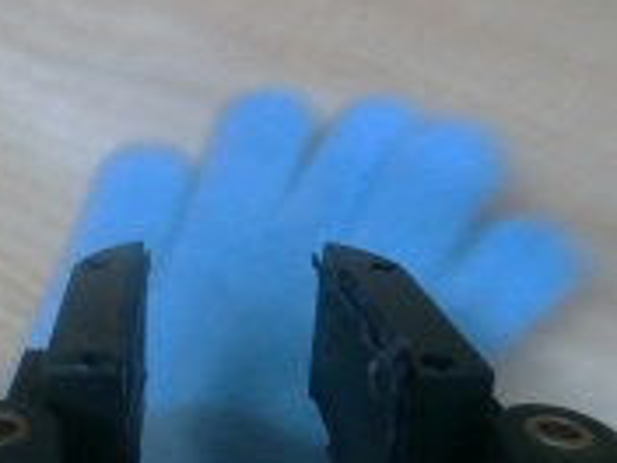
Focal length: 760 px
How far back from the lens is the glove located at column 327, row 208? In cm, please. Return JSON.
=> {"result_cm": 13.1}
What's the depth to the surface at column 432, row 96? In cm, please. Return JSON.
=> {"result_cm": 17.1}
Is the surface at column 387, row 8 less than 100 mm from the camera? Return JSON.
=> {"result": false}
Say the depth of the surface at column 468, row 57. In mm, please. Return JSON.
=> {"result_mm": 175}
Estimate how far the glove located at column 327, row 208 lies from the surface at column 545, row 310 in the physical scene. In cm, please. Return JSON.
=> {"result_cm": 4.7}
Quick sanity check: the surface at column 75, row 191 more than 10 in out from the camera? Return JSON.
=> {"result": false}
